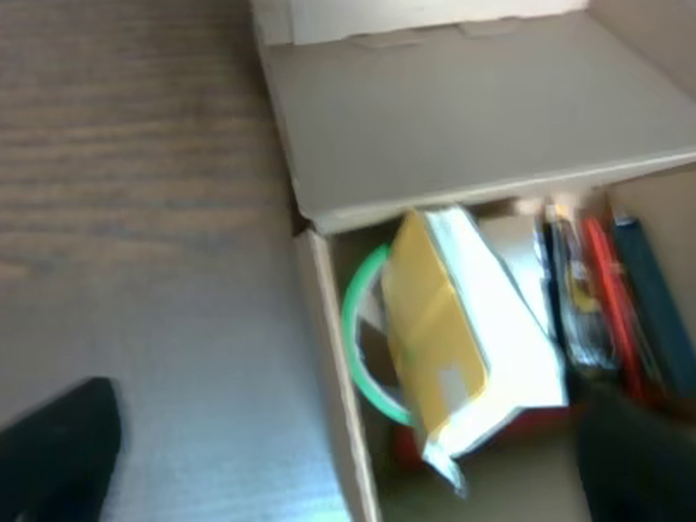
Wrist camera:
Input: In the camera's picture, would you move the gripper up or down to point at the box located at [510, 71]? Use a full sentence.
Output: For the fingers to point right at the box located at [510, 71], the wrist-cam view says move up.
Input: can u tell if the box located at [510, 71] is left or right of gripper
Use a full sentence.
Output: The side of the gripper that the box located at [510, 71] is on is the right.
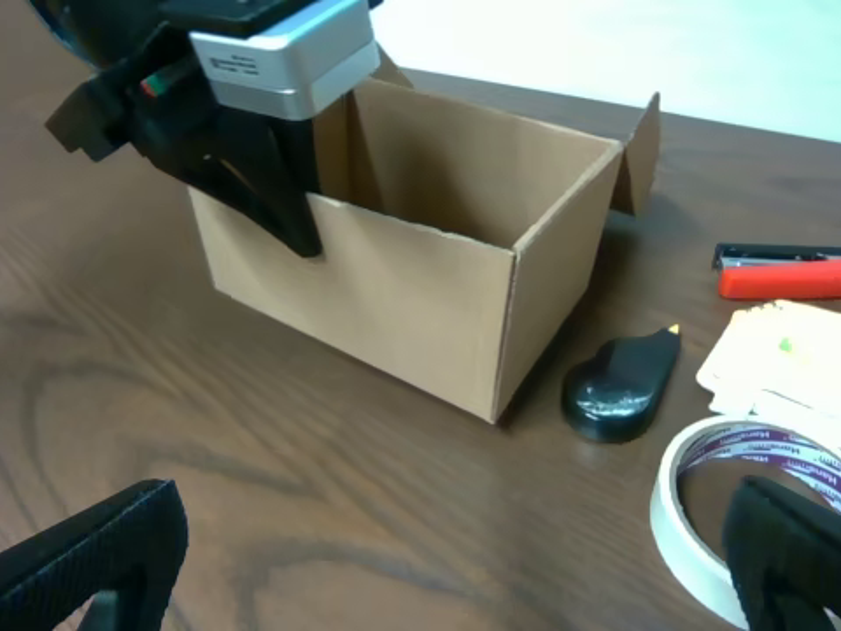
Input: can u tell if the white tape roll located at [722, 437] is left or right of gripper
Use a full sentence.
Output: The side of the gripper that the white tape roll located at [722, 437] is on is the right.
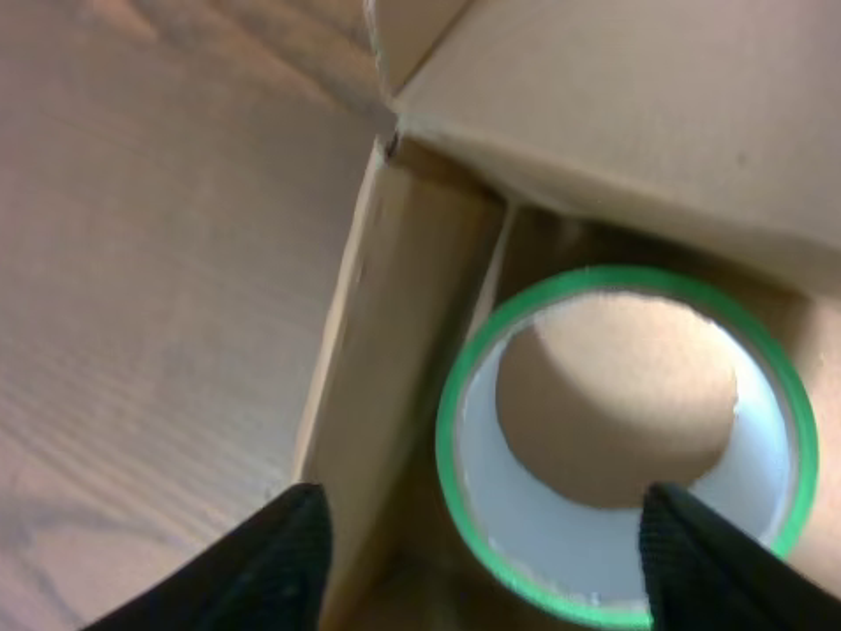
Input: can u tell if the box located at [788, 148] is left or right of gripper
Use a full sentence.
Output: The side of the gripper that the box located at [788, 148] is on is the right.
